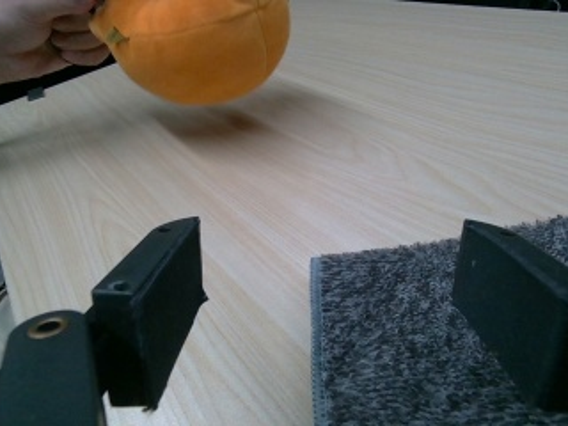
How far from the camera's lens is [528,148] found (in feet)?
0.834

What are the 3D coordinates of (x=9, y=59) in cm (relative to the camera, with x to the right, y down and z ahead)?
(-22.9, -12.9, 32.4)

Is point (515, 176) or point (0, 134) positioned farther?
point (0, 134)

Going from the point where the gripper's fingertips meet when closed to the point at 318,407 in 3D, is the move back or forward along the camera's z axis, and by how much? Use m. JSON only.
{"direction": "forward", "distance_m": 0.025}

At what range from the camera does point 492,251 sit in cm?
8.3

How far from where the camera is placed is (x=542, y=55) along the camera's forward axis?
14.17 inches

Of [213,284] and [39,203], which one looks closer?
[213,284]

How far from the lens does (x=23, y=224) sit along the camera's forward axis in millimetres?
294

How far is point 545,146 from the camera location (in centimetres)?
25.2

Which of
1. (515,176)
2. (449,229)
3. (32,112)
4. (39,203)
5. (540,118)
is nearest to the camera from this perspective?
(449,229)

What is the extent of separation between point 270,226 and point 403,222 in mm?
80

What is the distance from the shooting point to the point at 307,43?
512 millimetres

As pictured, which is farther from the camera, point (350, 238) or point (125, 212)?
point (125, 212)

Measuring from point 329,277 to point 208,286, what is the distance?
0.235 ft

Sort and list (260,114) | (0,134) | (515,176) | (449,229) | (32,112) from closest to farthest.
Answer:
(449,229)
(515,176)
(260,114)
(0,134)
(32,112)

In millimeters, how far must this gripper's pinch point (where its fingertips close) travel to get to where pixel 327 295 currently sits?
66

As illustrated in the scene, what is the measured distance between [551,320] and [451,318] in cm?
9.2

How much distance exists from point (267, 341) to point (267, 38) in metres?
0.212

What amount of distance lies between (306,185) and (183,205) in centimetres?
8.8

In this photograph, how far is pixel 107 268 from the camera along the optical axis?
9.35 inches

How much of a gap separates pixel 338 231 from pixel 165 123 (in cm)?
24.6

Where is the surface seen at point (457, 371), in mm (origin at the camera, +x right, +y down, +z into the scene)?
(62, 57, 136)

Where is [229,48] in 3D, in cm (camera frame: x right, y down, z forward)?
(-3.8, -11.6, 27.3)

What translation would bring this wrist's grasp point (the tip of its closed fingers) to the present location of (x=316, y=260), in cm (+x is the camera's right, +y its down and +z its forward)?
(0.5, 1.6, 7.6)

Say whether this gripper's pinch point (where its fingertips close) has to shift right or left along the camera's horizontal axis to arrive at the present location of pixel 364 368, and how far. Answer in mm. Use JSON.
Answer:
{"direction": "right", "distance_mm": 20}

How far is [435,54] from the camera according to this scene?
409 millimetres

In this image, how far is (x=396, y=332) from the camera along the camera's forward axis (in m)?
0.153
